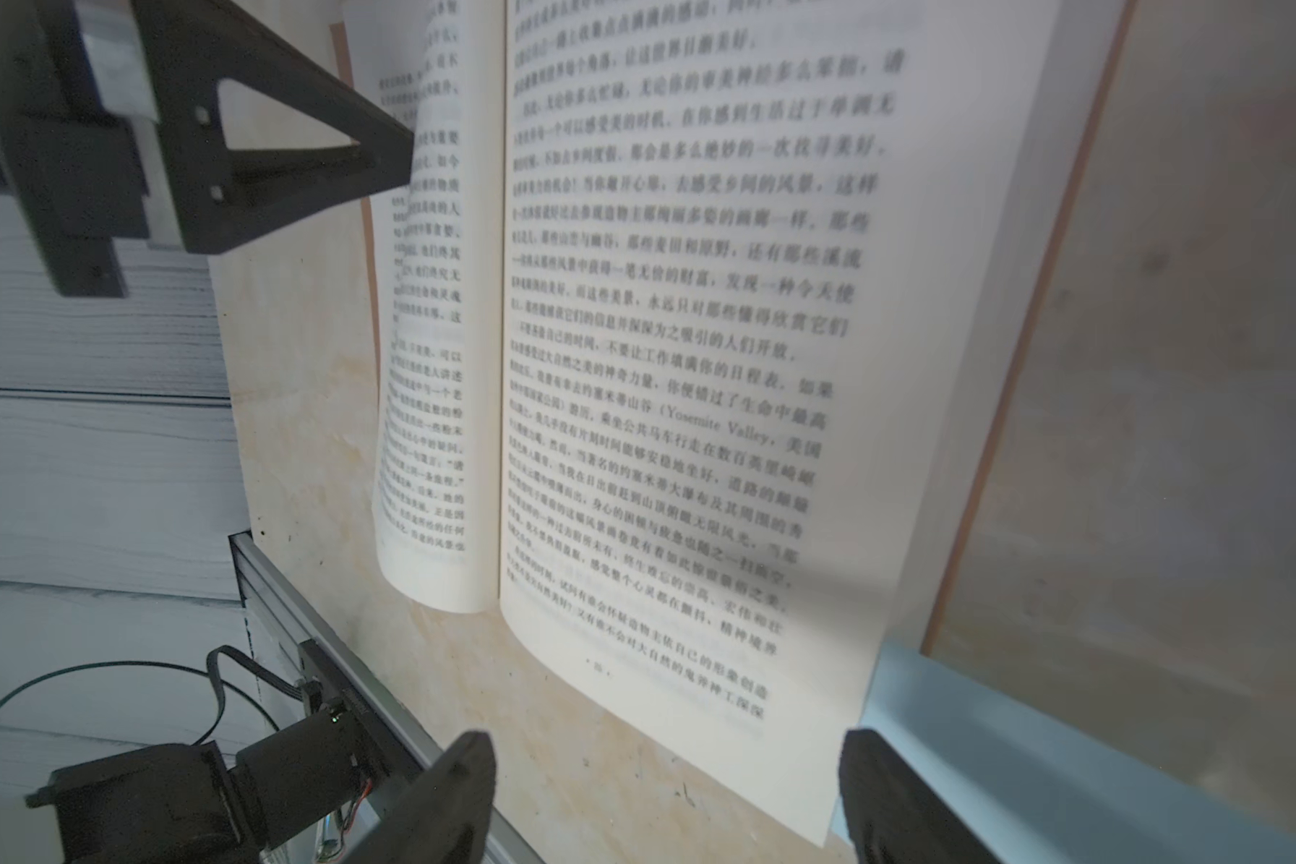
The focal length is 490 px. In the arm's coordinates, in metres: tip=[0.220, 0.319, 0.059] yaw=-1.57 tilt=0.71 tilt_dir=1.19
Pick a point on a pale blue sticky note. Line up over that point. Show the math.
Pale blue sticky note: pixel (1152, 826)
Spot straight below the gripper: (768, 655)
Offset right in the picture ≈ 0.070 m
Offset up in the picture ≈ -0.008 m
Picture right, in the arm's axes = (cos(yaw), sin(yaw)) = (cos(-1.57), sin(-1.57)) = (0.001, -1.000)
Picture up, in the arm's axes = (-sin(yaw), cos(yaw)) = (1.000, 0.001)
Move = offset right × picture right + offset up × picture up = 0.070 × (0.001, -1.000) + (-0.008) × (1.000, 0.001) = (-0.008, -0.070) m
New position = tip + move = (0.220, 0.319) + (-0.008, -0.070) = (0.212, 0.249) m
Distance to move = √((-0.008)² + (-0.070)²) = 0.070 m
Already lined up (within 0.02 m)? 0.070 ≥ 0.02, so no
